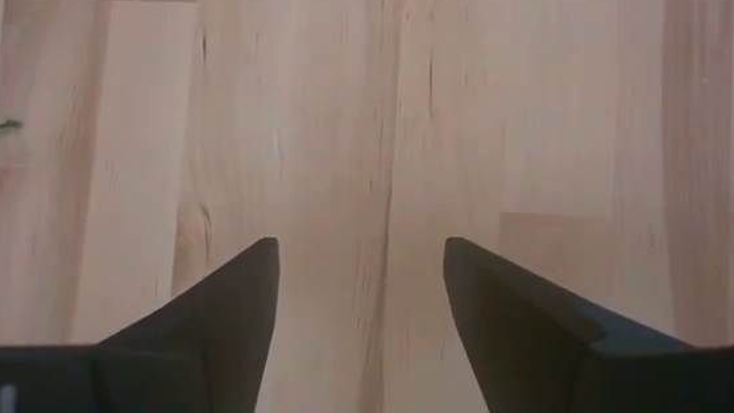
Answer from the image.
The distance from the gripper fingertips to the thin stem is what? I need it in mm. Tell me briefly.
My estimate: 189 mm.

